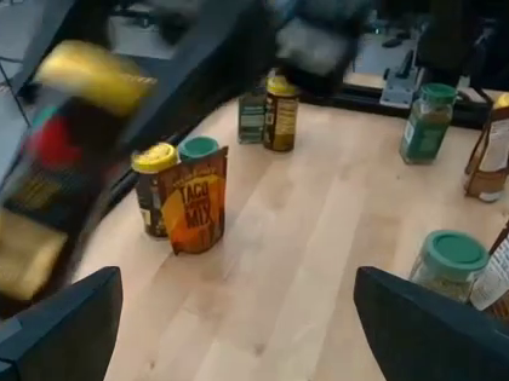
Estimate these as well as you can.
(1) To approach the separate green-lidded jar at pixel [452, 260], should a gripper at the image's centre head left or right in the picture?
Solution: Right.
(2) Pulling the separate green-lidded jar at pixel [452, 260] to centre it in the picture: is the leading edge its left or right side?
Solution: Left.
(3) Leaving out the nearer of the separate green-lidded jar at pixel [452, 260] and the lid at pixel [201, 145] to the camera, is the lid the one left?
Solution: Yes.
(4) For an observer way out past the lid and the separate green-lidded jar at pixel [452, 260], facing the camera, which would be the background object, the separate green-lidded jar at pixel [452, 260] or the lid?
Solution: The separate green-lidded jar.
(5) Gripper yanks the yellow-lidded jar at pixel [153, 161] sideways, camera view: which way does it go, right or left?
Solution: Right.
